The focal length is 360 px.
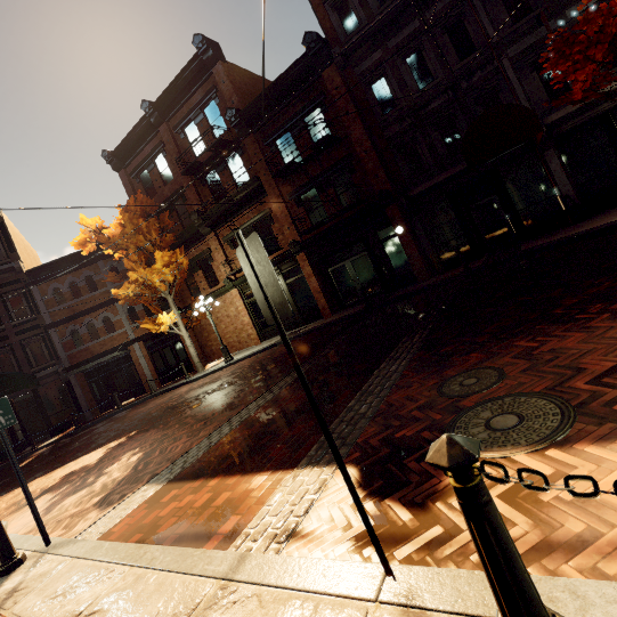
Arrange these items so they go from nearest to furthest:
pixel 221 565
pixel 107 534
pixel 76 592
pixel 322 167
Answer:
pixel 221 565, pixel 76 592, pixel 107 534, pixel 322 167

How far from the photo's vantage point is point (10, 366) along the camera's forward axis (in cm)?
2055

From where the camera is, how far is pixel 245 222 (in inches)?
758

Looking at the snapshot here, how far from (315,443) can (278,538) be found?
1.59 m

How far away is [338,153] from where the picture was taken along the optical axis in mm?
16103

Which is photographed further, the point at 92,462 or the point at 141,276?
the point at 141,276

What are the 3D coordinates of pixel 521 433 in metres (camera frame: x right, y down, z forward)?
(1.69, 0.99, 3.08)

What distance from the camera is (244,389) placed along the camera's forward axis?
10110 millimetres

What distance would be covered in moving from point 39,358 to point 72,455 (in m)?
12.3

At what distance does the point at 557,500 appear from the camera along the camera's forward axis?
2.34 metres

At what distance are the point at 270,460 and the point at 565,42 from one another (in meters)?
12.5

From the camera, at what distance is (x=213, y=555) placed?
9.71 feet

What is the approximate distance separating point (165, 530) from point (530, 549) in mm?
3551

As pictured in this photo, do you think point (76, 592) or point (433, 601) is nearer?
point (433, 601)

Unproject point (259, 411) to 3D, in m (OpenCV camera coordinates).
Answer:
(-0.99, 1.99, 7.24)

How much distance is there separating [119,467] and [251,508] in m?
5.41

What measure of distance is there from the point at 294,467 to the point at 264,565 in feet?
5.32

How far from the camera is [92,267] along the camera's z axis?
869 inches

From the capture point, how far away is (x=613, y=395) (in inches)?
122

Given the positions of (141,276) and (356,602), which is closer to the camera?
(356,602)

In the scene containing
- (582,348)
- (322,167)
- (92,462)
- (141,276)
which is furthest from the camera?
(141,276)

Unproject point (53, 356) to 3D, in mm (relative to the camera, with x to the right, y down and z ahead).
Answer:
(-15520, 2861, 21512)

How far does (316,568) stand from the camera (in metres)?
2.38
